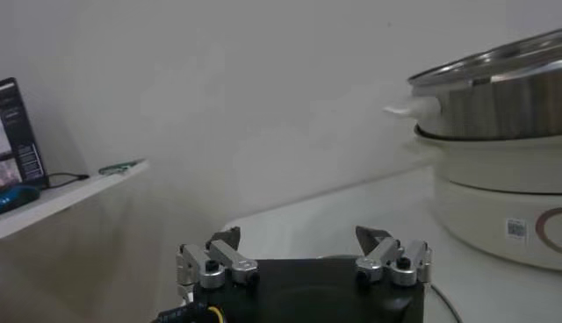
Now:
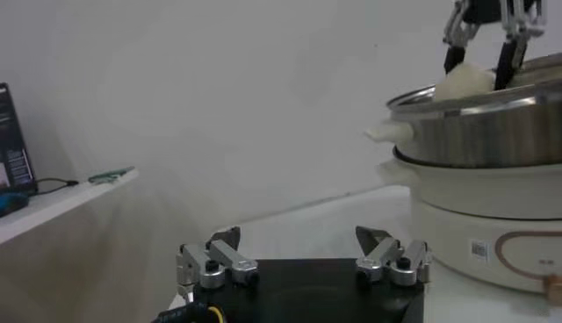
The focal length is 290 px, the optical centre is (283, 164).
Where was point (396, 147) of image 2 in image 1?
[418, 126]
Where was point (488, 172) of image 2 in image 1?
[529, 143]
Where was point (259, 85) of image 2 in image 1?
[268, 70]
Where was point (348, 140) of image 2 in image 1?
[362, 125]
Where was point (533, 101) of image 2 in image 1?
out of view
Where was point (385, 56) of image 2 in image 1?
[399, 34]
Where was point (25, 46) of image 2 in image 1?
[31, 40]
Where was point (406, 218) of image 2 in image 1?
[427, 202]
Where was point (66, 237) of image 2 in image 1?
[79, 232]
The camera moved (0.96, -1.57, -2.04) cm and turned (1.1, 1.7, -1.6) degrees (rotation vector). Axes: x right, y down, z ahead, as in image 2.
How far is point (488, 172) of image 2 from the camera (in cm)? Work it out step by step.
Match in image 1: (529, 143)
Lens distortion: small
Corrected for the turn = (529, 143) rotated by (-1.1, -1.7, 1.6) degrees = (515, 156)
Disparity in x = 515 - 488 = 27 px
Pixels from centre = 515 - 283 = 232 px
Depth = (focal length * move right - pixels from centre * move ahead) / disparity = (290 * 0.96 - 232 * (-2.04)) / 27 = (278.4 - (-473.28)) / 27 = 751.68 / 27 = 27.8 cm
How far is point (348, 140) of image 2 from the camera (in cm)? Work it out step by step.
Match in image 1: (362, 125)
Lens distortion: small
Corrected for the turn = (362, 125) rotated by (-1.1, -1.7, 1.6) degrees = (354, 133)
Disparity in y = 133 - 140 = -7 px, too small to triangulate
Estimated depth ~ 68.9 cm
